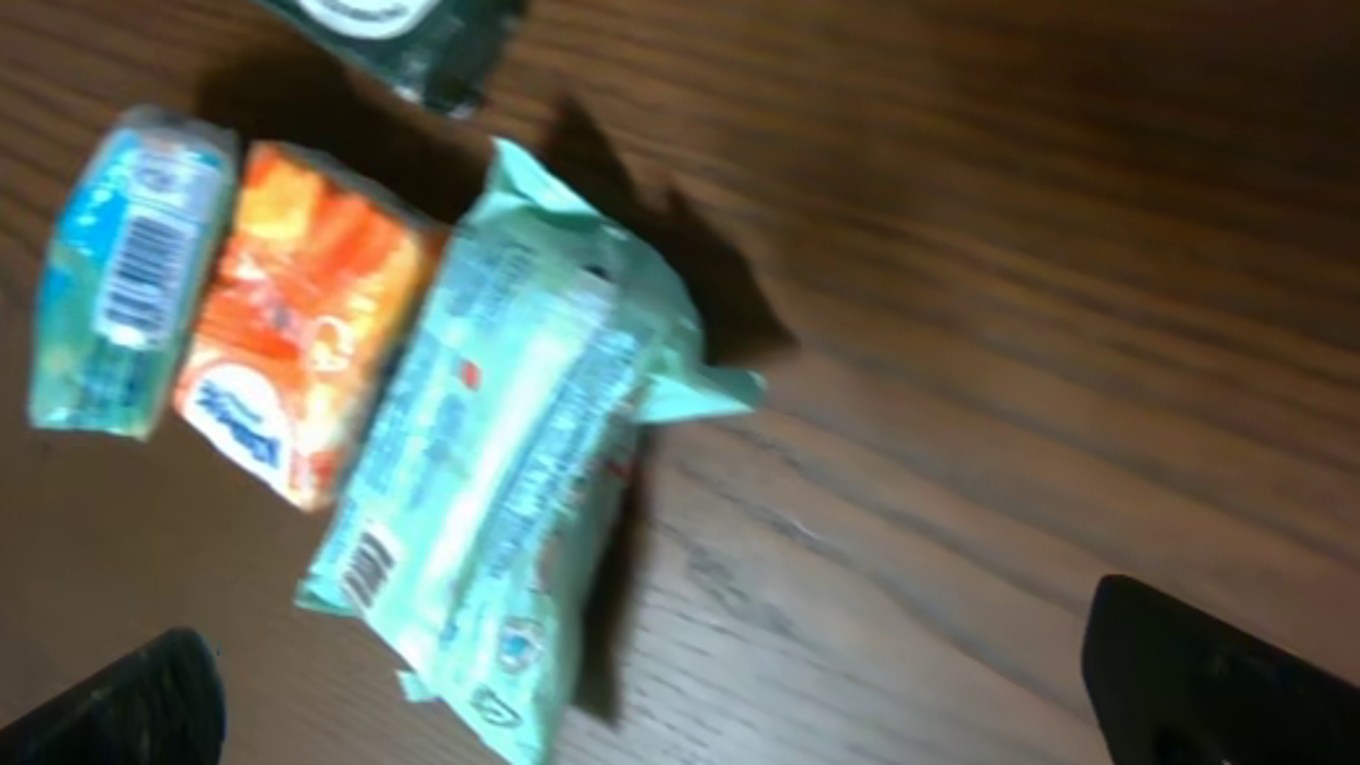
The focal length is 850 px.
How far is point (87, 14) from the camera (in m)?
0.253
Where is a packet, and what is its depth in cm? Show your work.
Position in the image: (144, 218)
Opposite edges: (71, 430), (177, 116)
Span in the image = sqrt((177 - 71)**2 + (430 - 116)**2) = 331 px
True span ~ 7.8 cm
Depth = focal length * true span / span in the image = 850 * 7.8 / 331 = 20.0 cm
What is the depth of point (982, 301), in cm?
16.7
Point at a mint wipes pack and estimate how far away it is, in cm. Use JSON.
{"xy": [549, 361], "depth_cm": 16.6}
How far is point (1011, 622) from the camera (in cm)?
16.8
